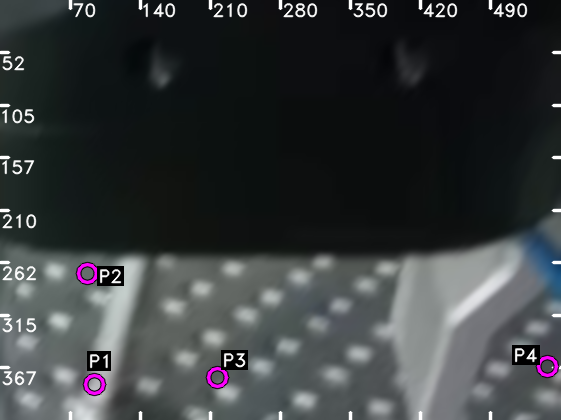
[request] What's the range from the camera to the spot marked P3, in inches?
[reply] 10.8 inches
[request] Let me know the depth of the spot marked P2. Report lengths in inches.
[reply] 11.5 inches
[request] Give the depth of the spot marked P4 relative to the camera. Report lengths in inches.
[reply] 12.6 inches
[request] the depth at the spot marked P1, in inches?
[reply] 9.5 inches
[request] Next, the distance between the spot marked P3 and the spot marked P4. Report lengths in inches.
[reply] 3.9 inches
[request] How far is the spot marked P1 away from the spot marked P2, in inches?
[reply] 2.2 inches
